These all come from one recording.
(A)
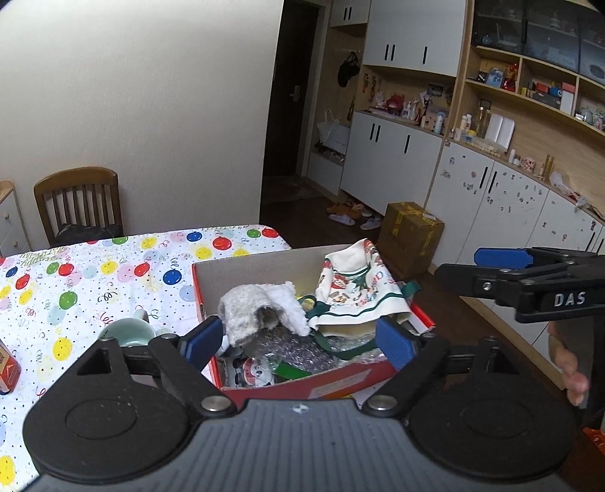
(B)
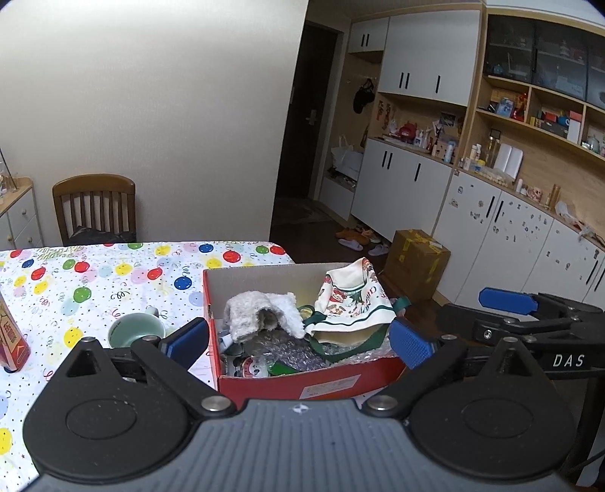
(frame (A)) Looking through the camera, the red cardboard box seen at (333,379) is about twenty-seven centimetres away.
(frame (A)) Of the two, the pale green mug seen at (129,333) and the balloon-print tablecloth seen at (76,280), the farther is the balloon-print tablecloth.
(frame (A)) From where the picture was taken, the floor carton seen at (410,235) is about one hundred sixty-eight centimetres away.
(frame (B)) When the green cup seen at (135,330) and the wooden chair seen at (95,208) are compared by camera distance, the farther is the wooden chair.
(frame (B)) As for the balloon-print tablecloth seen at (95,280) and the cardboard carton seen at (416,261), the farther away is the cardboard carton.
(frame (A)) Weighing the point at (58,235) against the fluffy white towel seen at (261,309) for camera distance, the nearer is the fluffy white towel seen at (261,309).
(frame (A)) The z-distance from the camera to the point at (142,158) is one hundred two centimetres.
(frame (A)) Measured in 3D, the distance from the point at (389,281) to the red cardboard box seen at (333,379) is thirteen centimetres.
